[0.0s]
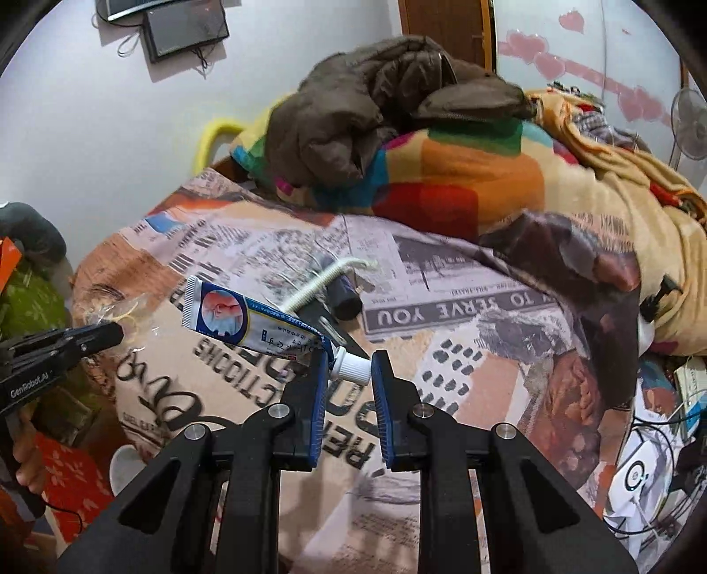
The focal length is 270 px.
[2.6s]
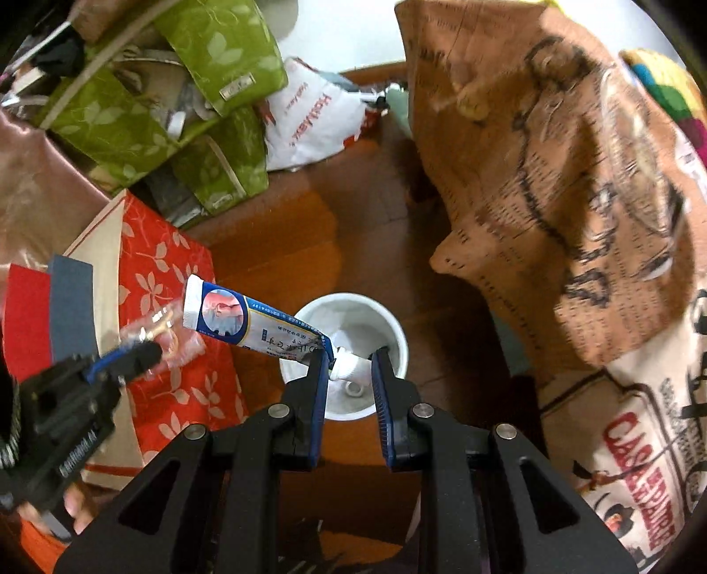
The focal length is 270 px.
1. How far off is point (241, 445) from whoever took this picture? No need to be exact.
62 mm
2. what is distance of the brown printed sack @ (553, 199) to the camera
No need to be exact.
143 mm
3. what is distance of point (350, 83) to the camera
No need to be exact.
697 mm
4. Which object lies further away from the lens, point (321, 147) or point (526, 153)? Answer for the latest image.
point (321, 147)
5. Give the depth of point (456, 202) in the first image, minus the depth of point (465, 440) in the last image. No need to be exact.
275 mm
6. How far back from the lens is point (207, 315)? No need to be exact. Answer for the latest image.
116 mm
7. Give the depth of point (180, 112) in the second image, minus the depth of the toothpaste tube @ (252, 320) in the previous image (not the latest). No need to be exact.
217 mm
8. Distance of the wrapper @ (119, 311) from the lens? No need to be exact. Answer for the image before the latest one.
321 mm
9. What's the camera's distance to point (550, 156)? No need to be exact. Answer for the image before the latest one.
295 mm
